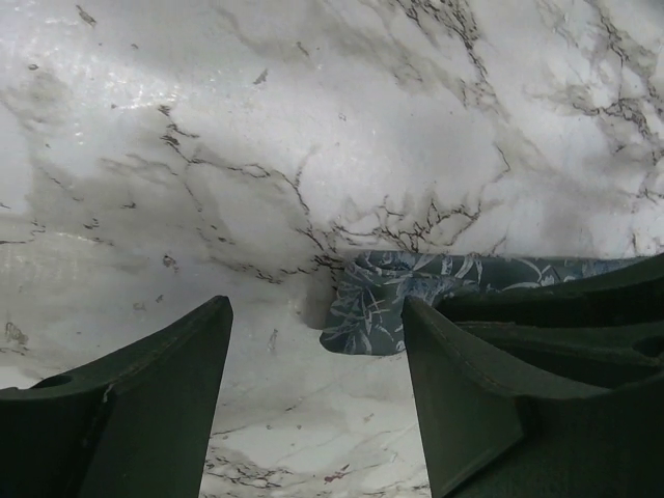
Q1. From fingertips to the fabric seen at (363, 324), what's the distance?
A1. Estimated at 1.0 inches.

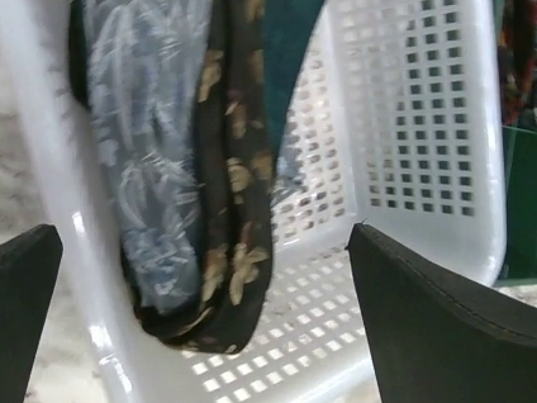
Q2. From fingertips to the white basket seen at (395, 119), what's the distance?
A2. Estimated at 9.4 inches.

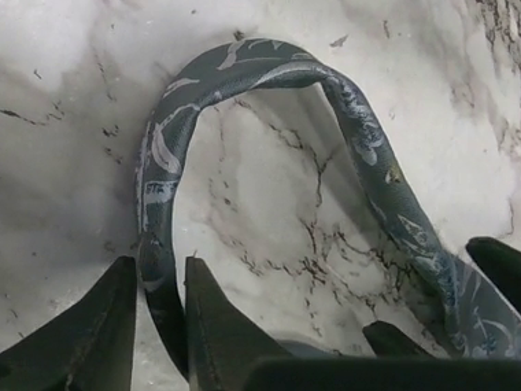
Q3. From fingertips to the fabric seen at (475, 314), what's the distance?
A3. Estimated at 5.8 inches.

